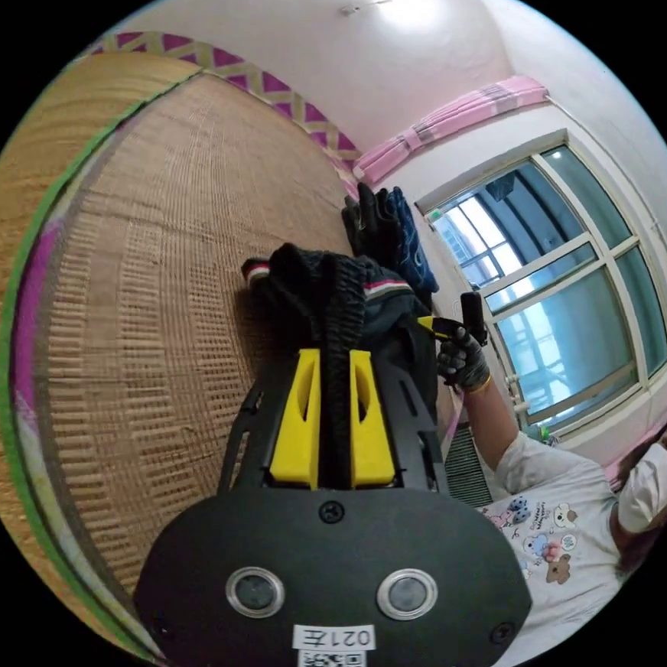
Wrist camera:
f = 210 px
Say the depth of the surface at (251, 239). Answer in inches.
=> 10.7 inches
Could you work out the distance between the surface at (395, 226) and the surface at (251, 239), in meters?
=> 0.356 meters
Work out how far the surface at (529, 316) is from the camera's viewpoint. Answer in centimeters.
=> 114.0 centimeters
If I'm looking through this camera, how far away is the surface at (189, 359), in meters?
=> 0.154 meters
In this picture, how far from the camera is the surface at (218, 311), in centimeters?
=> 19.3 centimeters
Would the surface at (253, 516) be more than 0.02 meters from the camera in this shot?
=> yes
